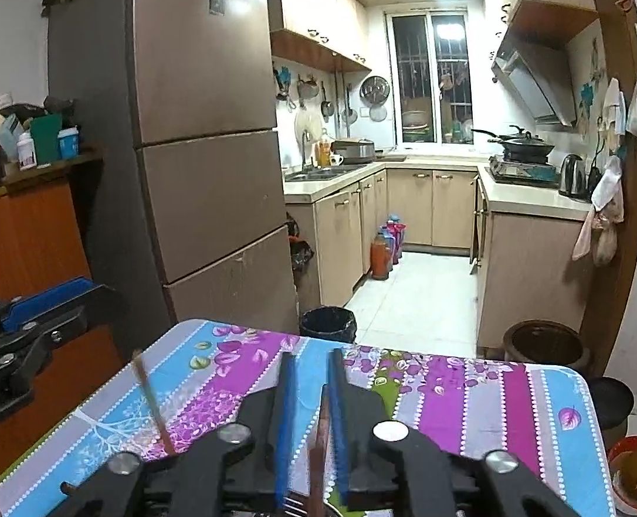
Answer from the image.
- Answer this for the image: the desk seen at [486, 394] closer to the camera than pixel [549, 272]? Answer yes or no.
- Yes.
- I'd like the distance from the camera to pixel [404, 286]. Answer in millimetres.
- 2512 millimetres.
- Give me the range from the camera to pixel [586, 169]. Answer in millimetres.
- 1344 millimetres.
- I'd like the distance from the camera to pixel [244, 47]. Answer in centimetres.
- 96.6 centimetres.
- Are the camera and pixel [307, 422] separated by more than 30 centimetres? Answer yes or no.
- Yes.
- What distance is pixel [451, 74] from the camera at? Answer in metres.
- 2.924 metres.
